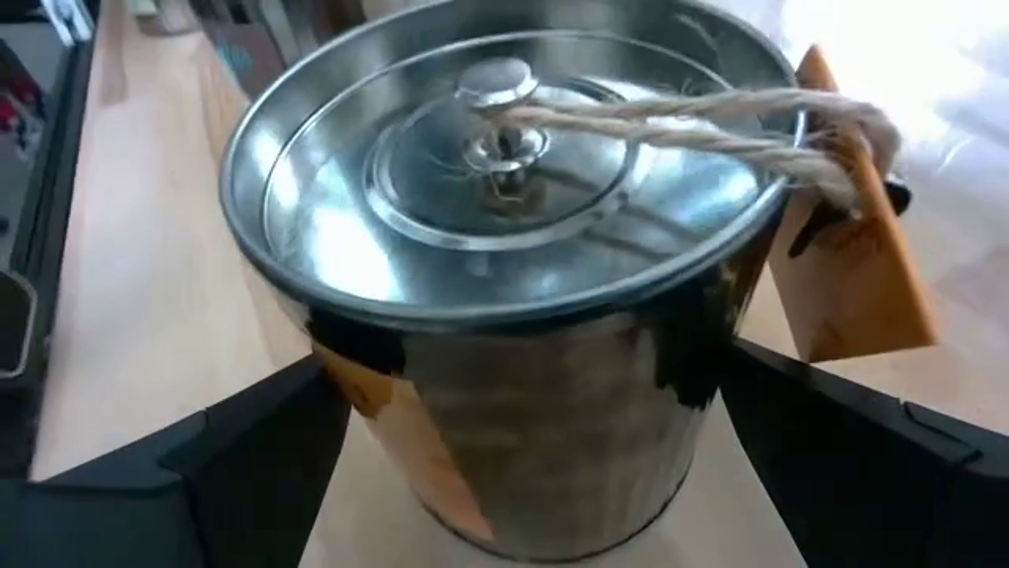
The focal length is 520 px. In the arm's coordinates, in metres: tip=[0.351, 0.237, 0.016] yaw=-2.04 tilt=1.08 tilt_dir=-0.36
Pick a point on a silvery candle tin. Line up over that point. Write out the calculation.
Silvery candle tin: pixel (505, 283)
Spot straight below the gripper: (551, 369)
Offset right in the picture ≈ -0.001 m
Offset up in the picture ≈ -0.011 m, after correcting for the viewing angle (in raw pixels, the point is above the landing spot)
Picture right, in the arm's axes = (cos(yaw), sin(yaw)) = (cos(-2.04), sin(-2.04)) = (-0.452, -0.892)
Picture up, in the arm's axes = (-sin(yaw), cos(yaw)) = (0.892, -0.452)
Move = offset right × picture right + offset up × picture up = -0.001 × (-0.452, -0.892) + (-0.011) × (0.892, -0.452) = (-0.009, 0.006) m
Goal = tip + move = (0.351, 0.237) + (-0.009, 0.006) = (0.342, 0.243) m
Length of the move = √((-0.009)² + 0.006²) = 0.011 m
Lined up before moving (within 0.02 m)? 0.011 < 0.02, so yes
